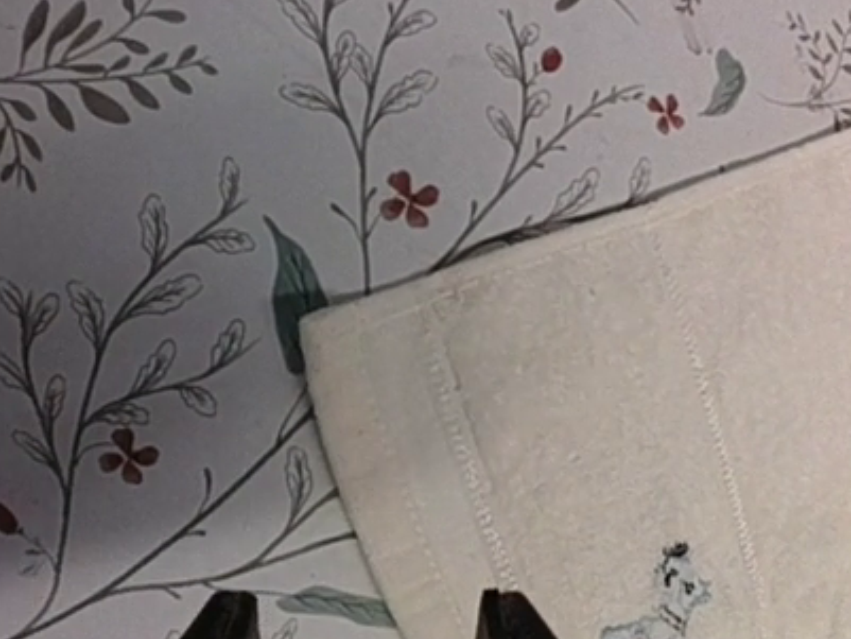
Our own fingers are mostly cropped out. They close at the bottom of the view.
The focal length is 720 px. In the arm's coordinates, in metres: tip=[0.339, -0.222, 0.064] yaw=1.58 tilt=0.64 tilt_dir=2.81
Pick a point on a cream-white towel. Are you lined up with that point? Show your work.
Cream-white towel: at (735, 417)
Going straight down, the gripper lands at: (301, 530)
Error right in the image ≈ 0.122 m
Error up in the image ≈ 0.021 m
Image right, in the arm's axes = (cos(yaw), sin(yaw)) = (cos(1.58), sin(1.58)) = (-0.009, 1.000)
Image up, in the arm's axes = (-sin(yaw), cos(yaw)) = (-1.000, -0.009)
Move = error right × image right + error up × image up = 0.122 × (-0.009, 1.000) + 0.021 × (-1.000, -0.009) = (-0.022, 0.122) m
New position = tip + move = (0.339, -0.222) + (-0.022, 0.122) = (0.317, -0.100) m
Distance to move = √((-0.022)² + 0.122²) = 0.124 m
Lined up (within 0.02 m)? 0.124 ≥ 0.02, so no
